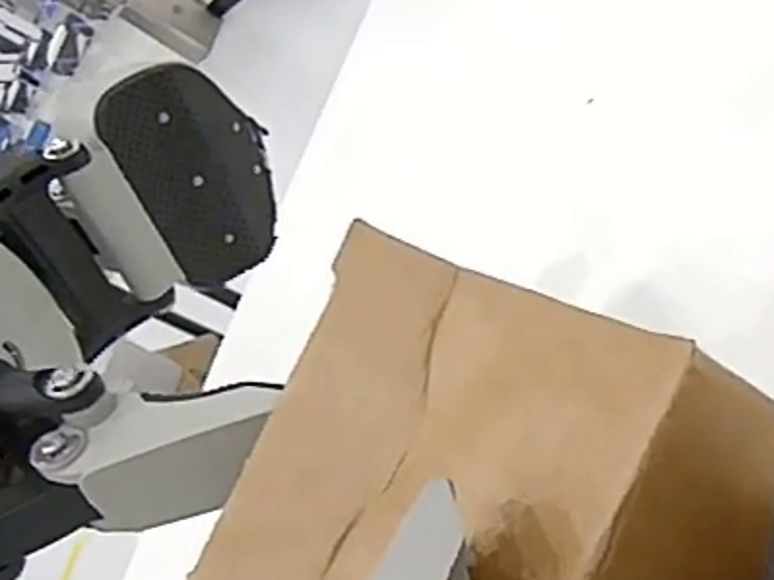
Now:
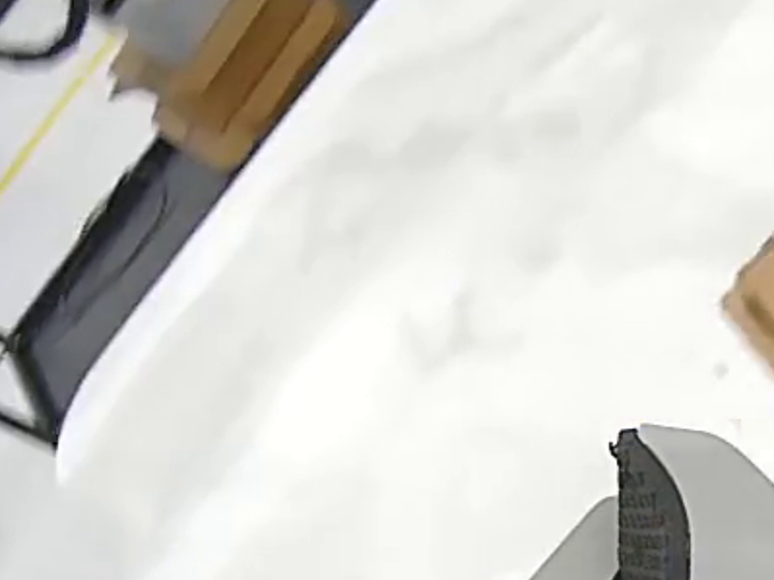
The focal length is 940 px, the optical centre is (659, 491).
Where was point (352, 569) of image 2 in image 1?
out of view
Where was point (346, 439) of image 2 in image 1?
out of view
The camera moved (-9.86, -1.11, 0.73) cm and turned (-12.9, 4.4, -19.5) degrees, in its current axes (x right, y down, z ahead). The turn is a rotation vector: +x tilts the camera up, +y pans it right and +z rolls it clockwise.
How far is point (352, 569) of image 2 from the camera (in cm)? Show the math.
Match in image 1: out of view, so can't triangulate
Depth by eye: about 30.3 cm
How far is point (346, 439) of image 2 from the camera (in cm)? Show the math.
Match in image 1: out of view, so can't triangulate
Depth by eye: about 33.0 cm
